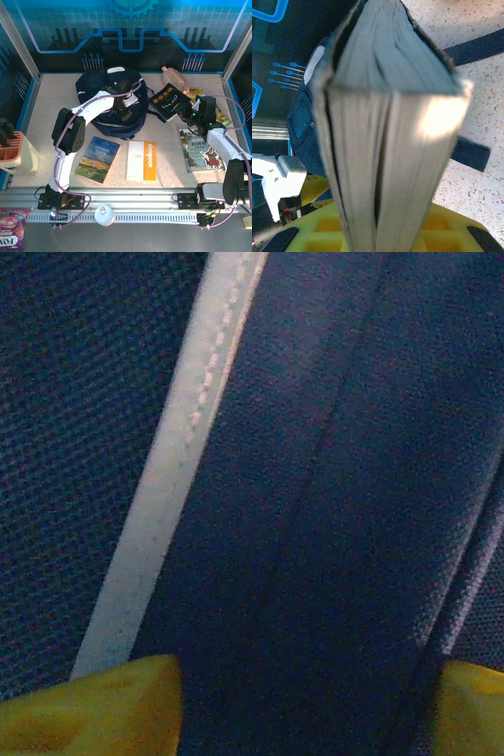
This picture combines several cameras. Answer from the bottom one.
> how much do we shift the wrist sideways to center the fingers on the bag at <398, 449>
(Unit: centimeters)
For the bag at <398, 449>: 1.7cm right.
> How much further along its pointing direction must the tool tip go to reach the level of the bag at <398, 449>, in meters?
The bag at <398, 449>: 0.018m.
